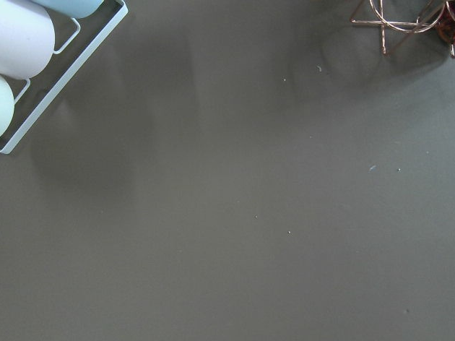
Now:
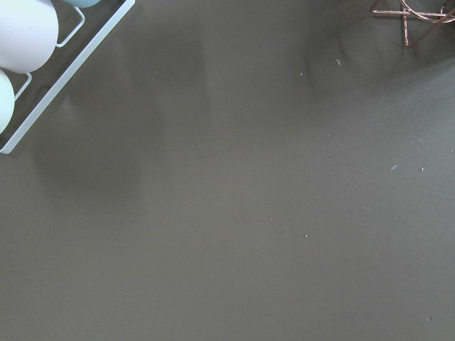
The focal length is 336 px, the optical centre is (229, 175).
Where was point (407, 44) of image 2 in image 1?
[385, 52]
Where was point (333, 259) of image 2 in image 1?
[314, 254]
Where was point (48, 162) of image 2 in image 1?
[45, 162]
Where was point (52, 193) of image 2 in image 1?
[48, 191]
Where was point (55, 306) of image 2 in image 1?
[50, 298]
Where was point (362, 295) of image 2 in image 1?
[342, 288]
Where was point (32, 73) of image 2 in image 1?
[31, 78]
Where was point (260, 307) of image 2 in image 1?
[244, 299]
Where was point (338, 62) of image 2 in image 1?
[319, 69]
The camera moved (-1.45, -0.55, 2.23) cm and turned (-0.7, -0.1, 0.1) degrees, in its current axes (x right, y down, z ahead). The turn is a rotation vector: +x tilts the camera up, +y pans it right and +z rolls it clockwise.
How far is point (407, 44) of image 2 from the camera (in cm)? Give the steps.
In image 1: (385, 52)
Lens distortion: small
Without the rotation = (385, 52) rotated by (0.7, 0.1, -0.1) degrees = (386, 47)
Shift in x = 386 - 407 = -21 px
Pixels from centre = 386 - 229 = 157 px
Depth = (focal length * move right - pixels from centre * move ahead) / shift = (336 * (-1.45) - 157 * 2.23) / (-21) = (-487.2 - 350.11) / (-21) = -837.31 / (-21) = 39.9 cm
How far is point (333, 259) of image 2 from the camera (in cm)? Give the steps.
In image 1: (314, 254)
Lens distortion: small
Without the rotation = (314, 254) rotated by (0.7, 0.1, -0.1) degrees = (315, 250)
Shift in x = 315 - 333 = -18 px
Pixels from centre = 315 - 229 = 86 px
Depth = (focal length * move right - pixels from centre * move ahead) / shift = (336 * (-1.45) - 86 * 2.23) / (-18) = (-487.2 - 191.78) / (-18) = -678.98 / (-18) = 37.7 cm
